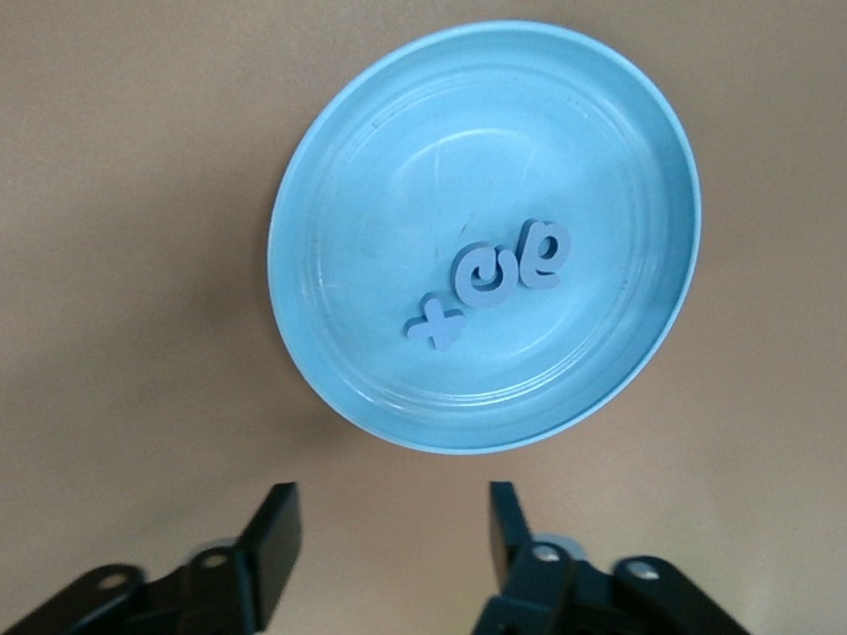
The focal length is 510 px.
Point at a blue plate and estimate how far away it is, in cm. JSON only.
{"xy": [486, 221], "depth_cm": 23.8}
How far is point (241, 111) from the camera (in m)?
0.207
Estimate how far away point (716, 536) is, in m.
0.366
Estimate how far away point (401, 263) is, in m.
0.238
